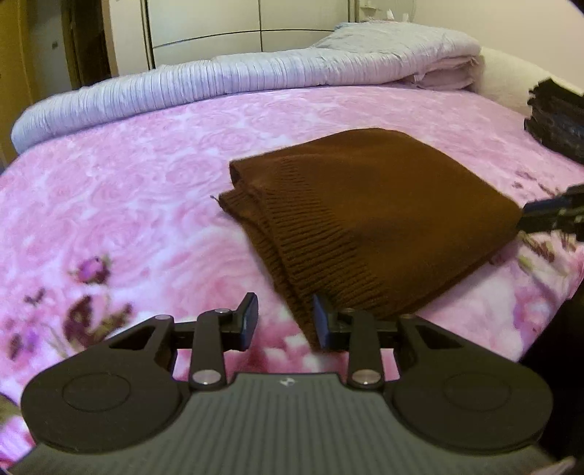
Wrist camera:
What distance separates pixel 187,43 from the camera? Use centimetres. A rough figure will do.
152 cm.
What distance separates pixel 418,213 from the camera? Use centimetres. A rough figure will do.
20 cm.
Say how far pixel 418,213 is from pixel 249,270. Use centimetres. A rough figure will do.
14 cm.
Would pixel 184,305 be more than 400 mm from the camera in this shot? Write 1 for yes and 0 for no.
0
